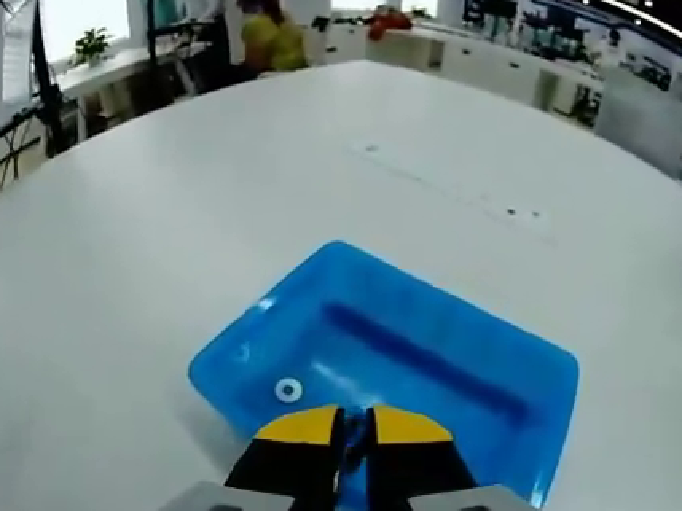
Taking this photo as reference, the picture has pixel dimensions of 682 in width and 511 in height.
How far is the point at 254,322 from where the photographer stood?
0.552 feet

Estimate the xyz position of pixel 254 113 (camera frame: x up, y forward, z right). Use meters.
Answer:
(0.249, 0.545, -0.155)

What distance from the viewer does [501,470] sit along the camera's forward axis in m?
0.14

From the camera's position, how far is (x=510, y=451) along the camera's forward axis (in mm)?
153

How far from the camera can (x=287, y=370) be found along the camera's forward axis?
197 millimetres

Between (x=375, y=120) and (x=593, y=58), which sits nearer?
(x=375, y=120)

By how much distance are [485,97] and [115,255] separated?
835 millimetres

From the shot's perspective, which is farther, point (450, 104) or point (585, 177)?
point (450, 104)

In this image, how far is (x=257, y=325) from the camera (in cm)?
17.2

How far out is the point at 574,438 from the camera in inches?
6.08

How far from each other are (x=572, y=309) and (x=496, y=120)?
48.8 centimetres

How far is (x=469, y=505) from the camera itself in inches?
1.93

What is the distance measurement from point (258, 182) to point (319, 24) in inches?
128.56

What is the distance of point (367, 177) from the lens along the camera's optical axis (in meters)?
0.38

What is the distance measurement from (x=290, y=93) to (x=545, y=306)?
0.62 m

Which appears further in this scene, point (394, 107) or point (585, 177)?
point (394, 107)

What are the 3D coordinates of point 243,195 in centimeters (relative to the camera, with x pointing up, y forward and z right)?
(6.4, 34.3, -10.4)
